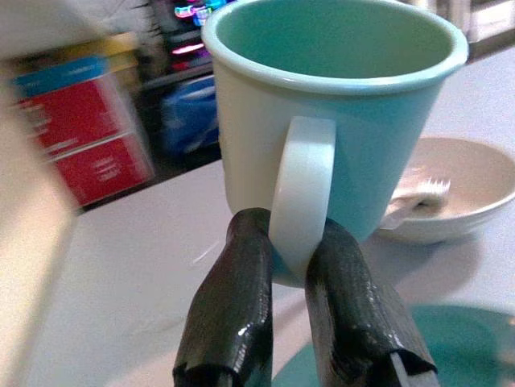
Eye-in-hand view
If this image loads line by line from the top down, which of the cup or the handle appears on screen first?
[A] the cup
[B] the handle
[A]
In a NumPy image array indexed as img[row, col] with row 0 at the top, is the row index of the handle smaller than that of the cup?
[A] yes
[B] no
[B]
